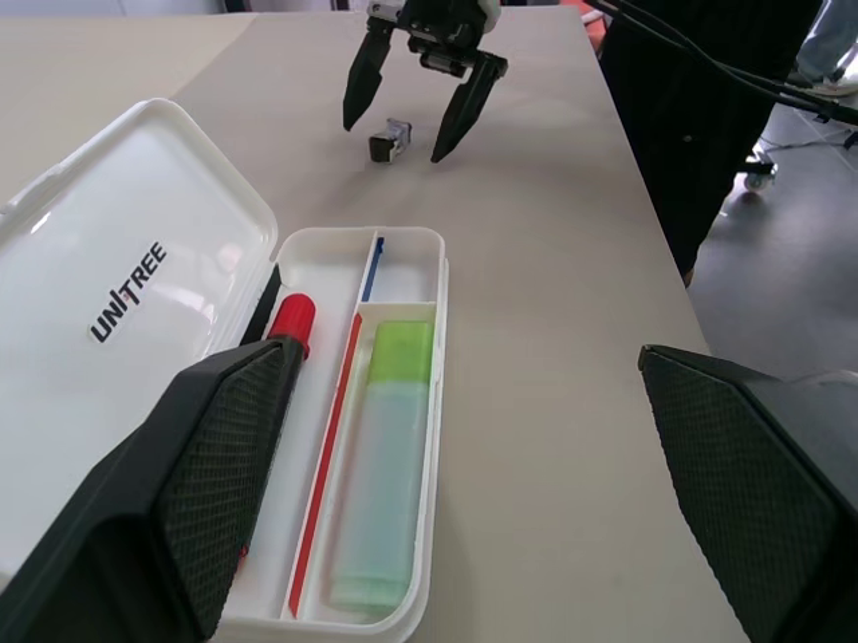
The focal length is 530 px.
the highlighter physical width	26mm
the highlighter ↔ the red marker distance	82mm
